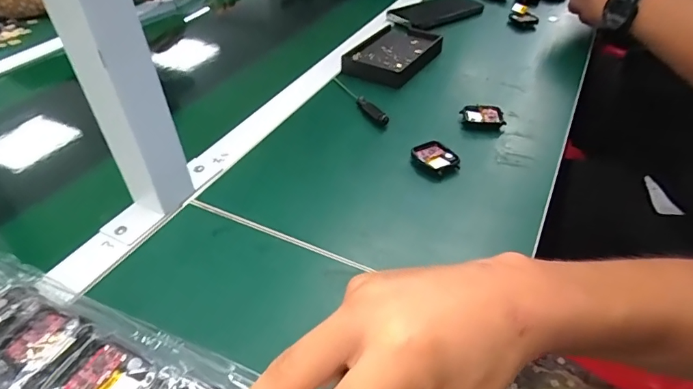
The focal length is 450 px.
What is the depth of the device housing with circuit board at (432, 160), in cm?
45.3
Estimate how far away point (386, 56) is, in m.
0.617
